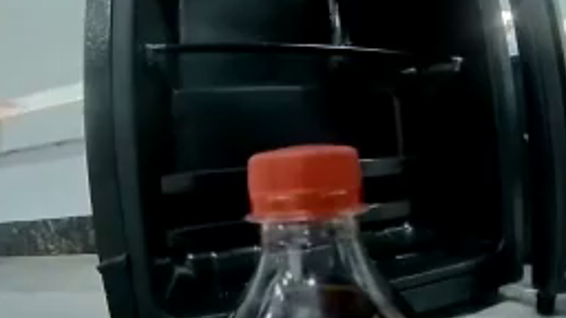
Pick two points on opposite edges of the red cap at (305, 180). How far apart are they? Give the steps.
Real span: about 2.1 cm
Edges: (305, 146), (305, 217)
Span in the image = 217 - 146 = 71 px
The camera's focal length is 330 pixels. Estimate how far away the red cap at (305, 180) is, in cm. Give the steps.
Distance = focal length * real span / span in the image = 330 * 2.1 / 71 = 9.8 cm
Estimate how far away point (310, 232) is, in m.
0.101
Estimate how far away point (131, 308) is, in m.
0.198
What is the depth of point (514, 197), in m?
0.317
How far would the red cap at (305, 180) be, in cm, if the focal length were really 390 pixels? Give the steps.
Distance = focal length * real span / span in the image = 390 * 2.1 / 71 = 11.5 cm
